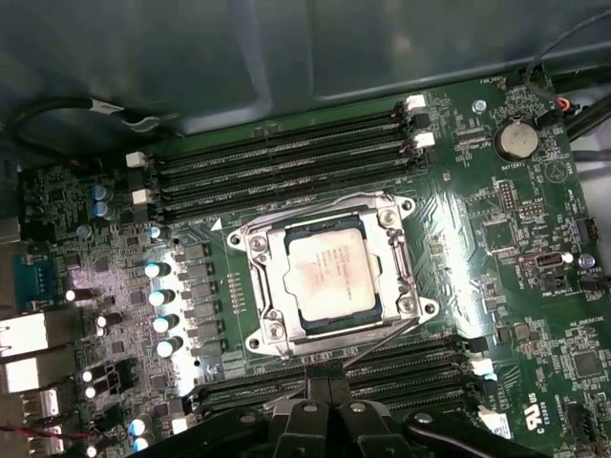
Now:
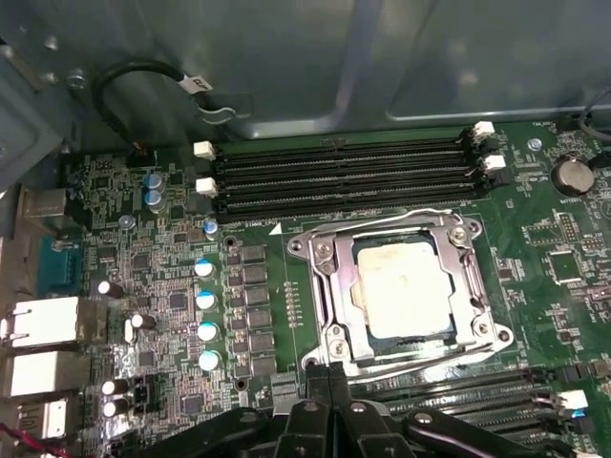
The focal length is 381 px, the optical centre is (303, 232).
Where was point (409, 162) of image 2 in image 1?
[341, 144]
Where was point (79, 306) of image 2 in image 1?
[46, 320]
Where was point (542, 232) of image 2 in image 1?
[479, 203]
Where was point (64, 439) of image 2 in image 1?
[59, 417]
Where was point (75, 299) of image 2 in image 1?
[41, 315]
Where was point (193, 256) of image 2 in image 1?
[145, 256]
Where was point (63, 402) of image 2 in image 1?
[53, 390]
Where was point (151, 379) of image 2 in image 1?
[122, 364]
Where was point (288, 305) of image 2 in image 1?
[232, 294]
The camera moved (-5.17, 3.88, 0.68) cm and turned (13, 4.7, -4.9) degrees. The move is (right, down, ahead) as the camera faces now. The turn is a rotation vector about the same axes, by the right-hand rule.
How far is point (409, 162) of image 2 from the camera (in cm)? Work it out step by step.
In image 1: (341, 144)
Lens distortion: small
With the camera's turn undone = (341, 144) rotated by (-13, -4.7, 4.9) degrees = (312, 234)
Disparity in x = 312 - 409 = -97 px
Pixels from centre = 312 - 303 = 9 px
Depth = (focal length × move right - pixels from centre × move ahead) / disparity = (381 × (-5.17) - 9 × 0.68) / (-97) = (-1969.77 - 6.12) / (-97) = -1975.89 / (-97) = 20.4 cm
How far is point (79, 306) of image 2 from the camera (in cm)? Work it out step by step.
In image 1: (46, 320)
Lens distortion: small
With the camera's turn undone = (46, 320) rotated by (-13, -4.7, 4.9) degrees = (-38, 399)
Disparity in x = -38 - 79 = -117 px
Pixels from centre = -38 - 303 = -341 px
Depth = (focal length × move right - pixels from centre × move ahead) / disparity = (381 × (-5.17) - (-341) × 0.68) / (-117) = (-1969.77 - (-231.88)) / (-117) = -1737.89 / (-117) = 14.9 cm
